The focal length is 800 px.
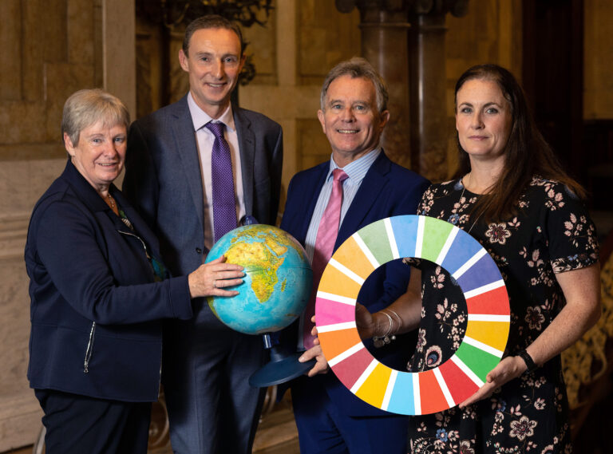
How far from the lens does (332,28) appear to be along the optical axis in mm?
8875

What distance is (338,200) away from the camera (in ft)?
9.30

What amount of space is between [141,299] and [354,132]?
924 millimetres

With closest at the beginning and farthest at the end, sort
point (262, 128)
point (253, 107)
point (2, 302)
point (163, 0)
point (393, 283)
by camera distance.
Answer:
point (393, 283) < point (262, 128) < point (2, 302) < point (163, 0) < point (253, 107)

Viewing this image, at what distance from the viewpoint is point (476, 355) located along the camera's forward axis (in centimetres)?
223

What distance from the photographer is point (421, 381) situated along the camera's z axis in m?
2.32

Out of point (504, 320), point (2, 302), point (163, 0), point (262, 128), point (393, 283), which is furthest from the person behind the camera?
point (163, 0)

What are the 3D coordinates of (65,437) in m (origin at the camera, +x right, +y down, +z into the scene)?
(-0.78, 0.68, 2.60)

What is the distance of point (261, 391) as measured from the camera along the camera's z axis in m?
3.18

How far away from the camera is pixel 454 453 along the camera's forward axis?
2326 mm

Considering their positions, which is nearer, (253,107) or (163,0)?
(163,0)

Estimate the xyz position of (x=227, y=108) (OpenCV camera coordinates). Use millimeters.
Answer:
(-312, -471, 3170)

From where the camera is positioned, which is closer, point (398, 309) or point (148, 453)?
point (398, 309)

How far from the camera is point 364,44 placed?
677 cm

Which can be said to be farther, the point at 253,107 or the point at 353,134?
the point at 253,107

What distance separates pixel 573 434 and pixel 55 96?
4.02 meters

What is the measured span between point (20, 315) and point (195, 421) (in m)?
2.03

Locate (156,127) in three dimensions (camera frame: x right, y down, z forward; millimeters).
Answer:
(-579, -384, 3078)

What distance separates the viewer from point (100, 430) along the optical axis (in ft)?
8.54

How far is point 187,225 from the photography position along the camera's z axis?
3.03 metres

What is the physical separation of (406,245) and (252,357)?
1.01 meters

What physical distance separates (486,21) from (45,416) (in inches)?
359

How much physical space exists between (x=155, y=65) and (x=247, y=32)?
142 cm
